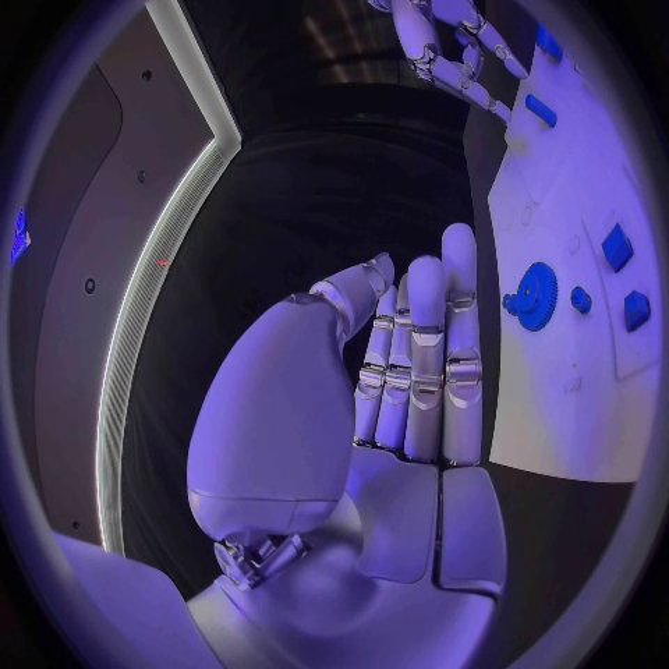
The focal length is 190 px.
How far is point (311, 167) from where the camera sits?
79.4 cm

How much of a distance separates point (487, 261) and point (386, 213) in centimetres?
48.6

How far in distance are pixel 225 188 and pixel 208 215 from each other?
0.549ft

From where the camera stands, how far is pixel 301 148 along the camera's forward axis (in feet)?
2.753

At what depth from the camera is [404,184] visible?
687 mm

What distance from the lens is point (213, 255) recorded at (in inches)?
31.56

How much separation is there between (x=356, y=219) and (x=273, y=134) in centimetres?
87.1

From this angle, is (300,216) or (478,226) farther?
(300,216)

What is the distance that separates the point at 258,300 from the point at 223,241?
38.3 cm

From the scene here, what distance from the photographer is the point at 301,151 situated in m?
0.834

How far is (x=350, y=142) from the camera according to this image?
78.7cm

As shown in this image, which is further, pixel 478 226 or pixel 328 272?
pixel 328 272

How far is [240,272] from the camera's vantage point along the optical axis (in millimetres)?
748

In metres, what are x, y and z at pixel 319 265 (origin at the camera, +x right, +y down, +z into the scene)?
(-0.064, -0.212, 0.686)

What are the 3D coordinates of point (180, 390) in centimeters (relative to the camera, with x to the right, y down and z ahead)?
(-72.7, 20.3, 68.8)

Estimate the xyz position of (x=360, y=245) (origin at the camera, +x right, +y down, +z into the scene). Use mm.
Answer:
(87, -270, 671)

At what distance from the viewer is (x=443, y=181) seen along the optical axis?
2.154ft

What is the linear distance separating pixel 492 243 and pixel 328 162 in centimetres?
82.4

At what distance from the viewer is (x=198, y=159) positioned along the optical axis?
804 millimetres

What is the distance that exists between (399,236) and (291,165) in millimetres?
653
